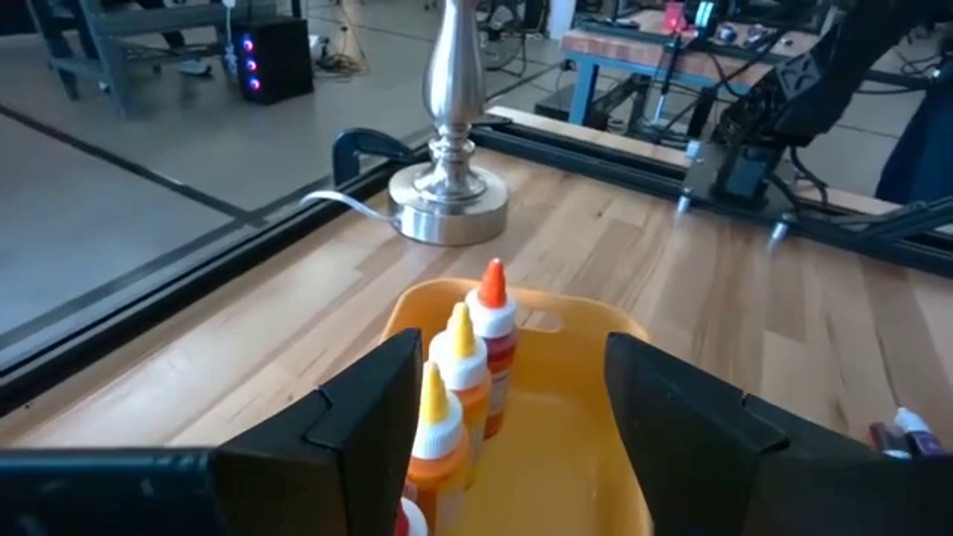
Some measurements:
[request] Sideways adjustment for the orange bottle at <441, 439>, in millimetres? Tell me briefly.
[reply] Roughly 26 millimetres left.
[request] What forward distance along the tool axis separates the fingertips from the orange bottle at <441, 439>, in millimetres? Tell me briefly.
[reply] Still 62 millimetres.
[request] Along the approach direction, how far is the orange tray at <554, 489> past the fingertips, in millimetres? Tell me briefly.
[reply] About 119 millimetres along the axis.
